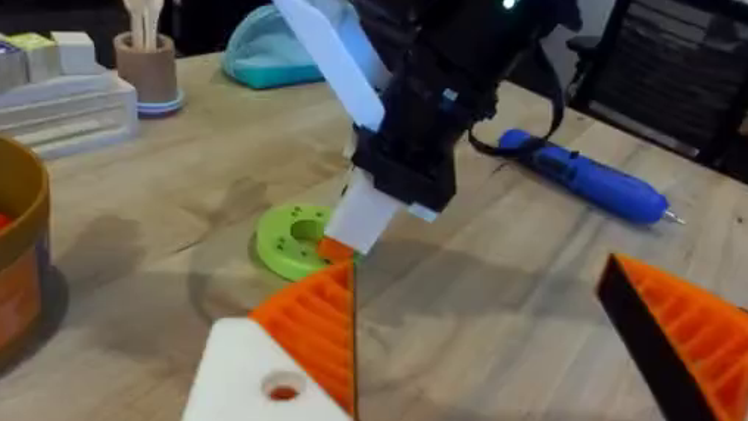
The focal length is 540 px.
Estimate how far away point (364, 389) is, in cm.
35.0
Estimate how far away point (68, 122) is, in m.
0.487
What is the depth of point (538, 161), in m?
0.650
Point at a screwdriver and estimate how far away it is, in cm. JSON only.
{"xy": [604, 186], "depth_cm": 60.7}
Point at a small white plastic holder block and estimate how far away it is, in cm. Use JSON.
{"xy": [77, 46], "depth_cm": 48.6}
